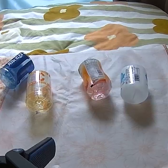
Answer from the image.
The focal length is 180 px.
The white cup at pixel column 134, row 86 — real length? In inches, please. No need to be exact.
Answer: around 3 in
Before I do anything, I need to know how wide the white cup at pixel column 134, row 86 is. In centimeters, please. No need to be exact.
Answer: Somewhere near 6 cm.
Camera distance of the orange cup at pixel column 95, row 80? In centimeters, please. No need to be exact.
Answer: Maybe 36 cm.
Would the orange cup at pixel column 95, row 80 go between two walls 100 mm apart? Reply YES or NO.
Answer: YES.
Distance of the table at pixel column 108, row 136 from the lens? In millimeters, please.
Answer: Looks like 341 mm.
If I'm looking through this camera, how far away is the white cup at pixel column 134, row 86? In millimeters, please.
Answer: Around 360 mm.
